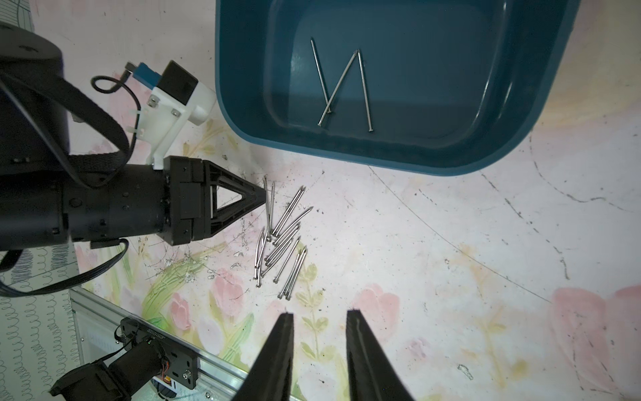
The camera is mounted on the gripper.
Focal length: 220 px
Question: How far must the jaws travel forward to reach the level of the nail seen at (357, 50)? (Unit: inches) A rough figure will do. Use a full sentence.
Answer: Moving straight along its axis, the tool tip reaches the level of the nail seen at (357, 50) after 7 in.

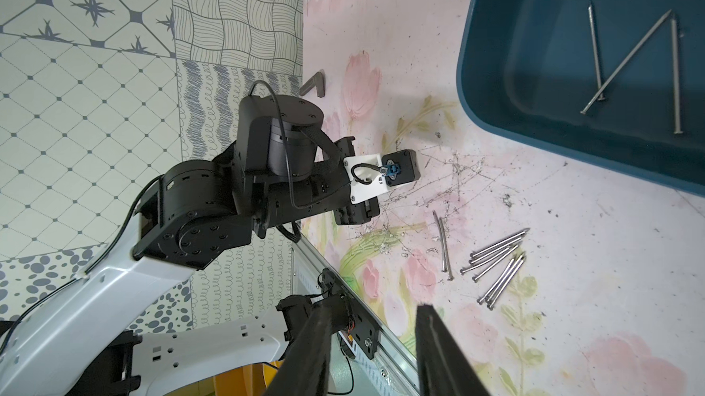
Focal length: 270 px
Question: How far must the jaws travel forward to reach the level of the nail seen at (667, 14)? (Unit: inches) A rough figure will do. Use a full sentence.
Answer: Moving straight along its axis, the tool tip reaches the level of the nail seen at (667, 14) after 6 in.

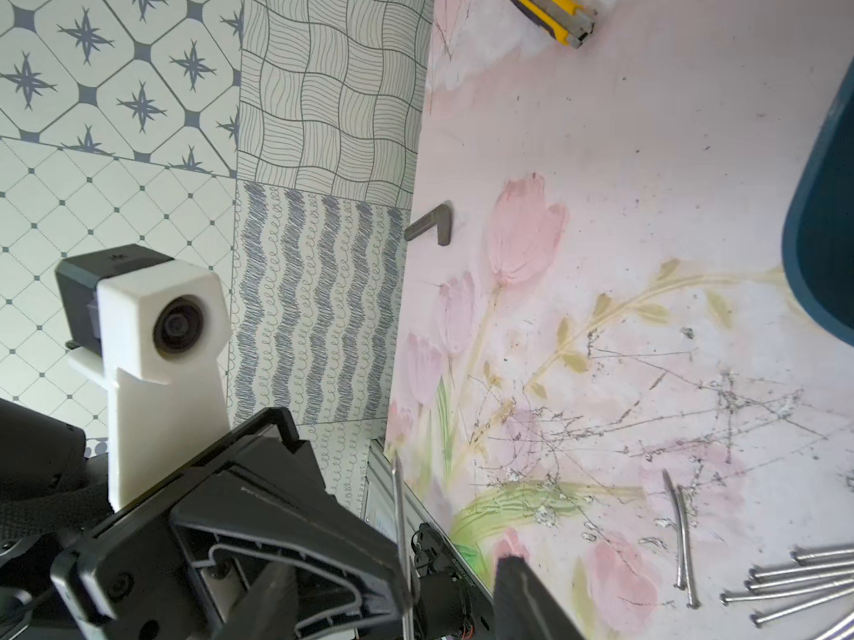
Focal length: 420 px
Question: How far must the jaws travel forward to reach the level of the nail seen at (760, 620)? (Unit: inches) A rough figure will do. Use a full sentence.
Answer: Moving straight along its axis, the tool tip reaches the level of the nail seen at (760, 620) after 4 in.

